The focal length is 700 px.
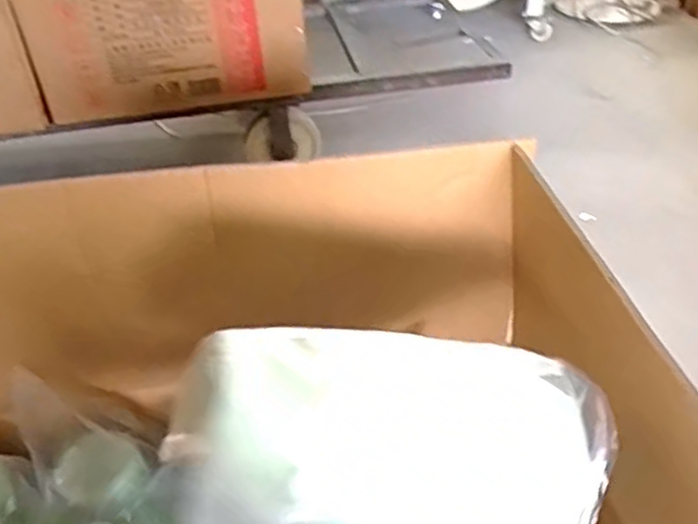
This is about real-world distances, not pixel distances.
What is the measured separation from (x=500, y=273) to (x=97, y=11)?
0.86m

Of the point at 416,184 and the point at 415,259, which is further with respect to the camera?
the point at 415,259

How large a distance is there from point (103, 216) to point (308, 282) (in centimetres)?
21.7

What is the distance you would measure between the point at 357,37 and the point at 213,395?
5.210ft

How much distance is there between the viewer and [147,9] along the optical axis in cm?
123.2

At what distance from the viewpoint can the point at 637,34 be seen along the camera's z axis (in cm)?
228.6

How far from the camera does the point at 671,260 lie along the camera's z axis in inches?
51.92

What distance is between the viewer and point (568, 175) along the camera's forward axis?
158.1cm

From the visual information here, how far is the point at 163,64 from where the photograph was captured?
1289 mm

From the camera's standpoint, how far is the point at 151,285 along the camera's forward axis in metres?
0.74

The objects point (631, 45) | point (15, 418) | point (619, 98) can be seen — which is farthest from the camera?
point (631, 45)

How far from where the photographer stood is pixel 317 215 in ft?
2.24

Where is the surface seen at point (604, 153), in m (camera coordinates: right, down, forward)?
(0.635, -0.268, 1.728)

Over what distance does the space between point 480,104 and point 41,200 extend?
44.78 inches

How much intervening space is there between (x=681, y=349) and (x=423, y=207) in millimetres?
702

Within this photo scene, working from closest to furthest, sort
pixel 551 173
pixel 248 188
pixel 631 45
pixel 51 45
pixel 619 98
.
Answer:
pixel 248 188
pixel 51 45
pixel 551 173
pixel 619 98
pixel 631 45

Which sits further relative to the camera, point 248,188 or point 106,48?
point 106,48

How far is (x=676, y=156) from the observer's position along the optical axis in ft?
5.71

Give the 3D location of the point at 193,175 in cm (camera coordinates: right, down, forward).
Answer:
(-13.7, -7.5, 62.3)

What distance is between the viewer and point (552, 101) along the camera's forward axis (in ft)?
6.33

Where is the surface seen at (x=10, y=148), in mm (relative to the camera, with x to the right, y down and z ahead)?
(-625, -208, 1322)

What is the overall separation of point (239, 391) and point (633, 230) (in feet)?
3.98

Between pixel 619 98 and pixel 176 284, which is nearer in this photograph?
pixel 176 284
